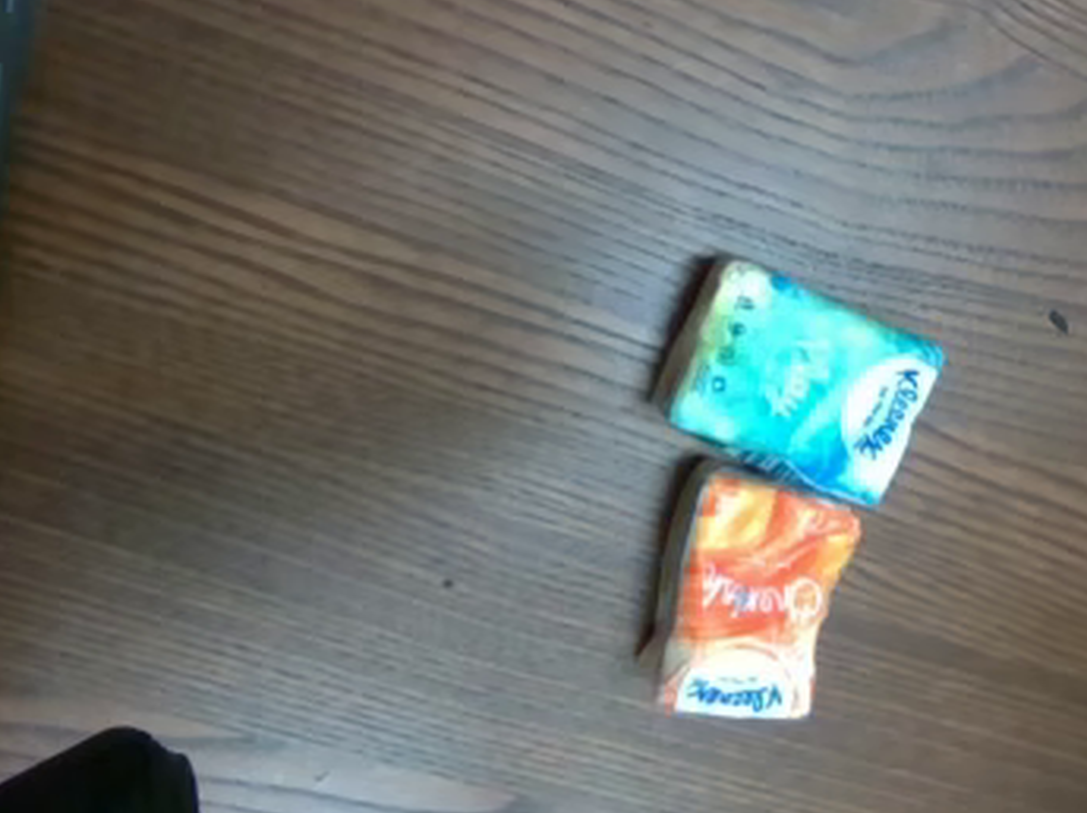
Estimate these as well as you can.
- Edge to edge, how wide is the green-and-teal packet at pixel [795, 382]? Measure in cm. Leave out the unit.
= 7.5
